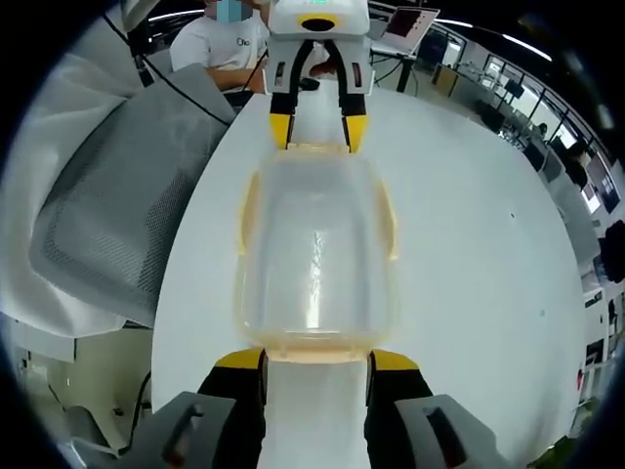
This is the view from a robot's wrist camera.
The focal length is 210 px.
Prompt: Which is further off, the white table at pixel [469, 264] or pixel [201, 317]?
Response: the white table at pixel [469, 264]

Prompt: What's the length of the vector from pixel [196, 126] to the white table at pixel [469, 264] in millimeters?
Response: 494 millimetres

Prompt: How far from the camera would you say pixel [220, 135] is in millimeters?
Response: 334 millimetres

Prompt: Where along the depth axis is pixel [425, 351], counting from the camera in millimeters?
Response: 174 millimetres

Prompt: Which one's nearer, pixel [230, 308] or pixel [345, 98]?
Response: pixel [345, 98]

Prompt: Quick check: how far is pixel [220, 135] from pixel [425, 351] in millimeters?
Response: 480 millimetres

